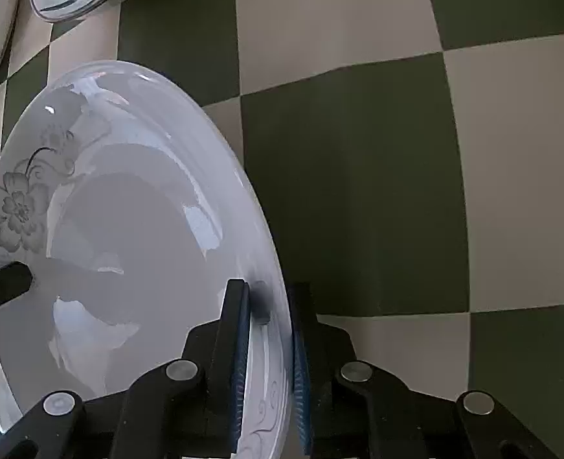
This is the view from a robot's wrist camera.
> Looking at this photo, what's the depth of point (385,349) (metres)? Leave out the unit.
0.119
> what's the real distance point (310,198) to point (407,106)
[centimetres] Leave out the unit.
4.3
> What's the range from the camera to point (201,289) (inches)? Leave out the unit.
5.4
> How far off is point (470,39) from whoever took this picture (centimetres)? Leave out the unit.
10.3
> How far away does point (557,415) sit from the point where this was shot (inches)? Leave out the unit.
3.7
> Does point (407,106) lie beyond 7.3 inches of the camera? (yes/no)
No
